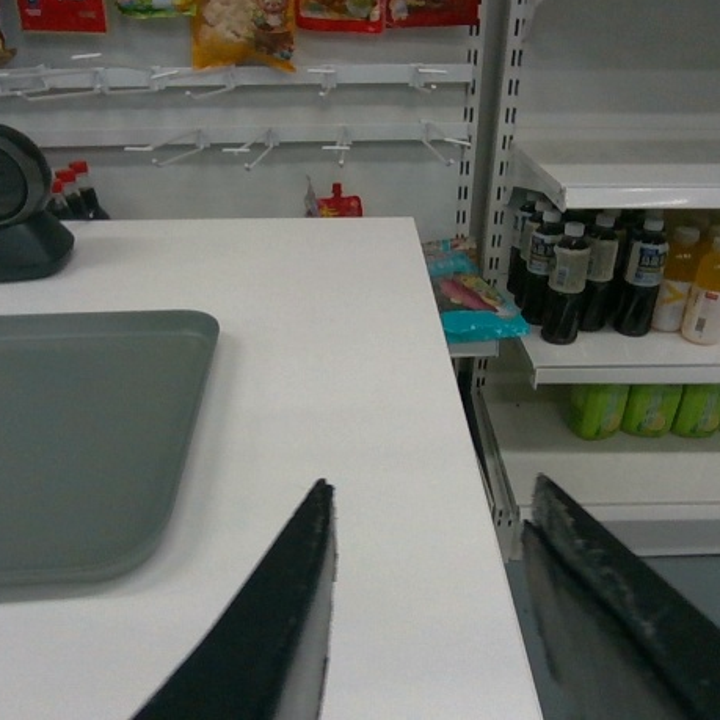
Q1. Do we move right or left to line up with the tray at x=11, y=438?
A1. left

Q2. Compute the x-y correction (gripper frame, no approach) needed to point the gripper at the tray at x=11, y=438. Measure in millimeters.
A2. 228 mm to the left, 167 mm down

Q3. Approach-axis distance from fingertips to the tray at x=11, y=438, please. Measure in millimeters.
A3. ~223 mm

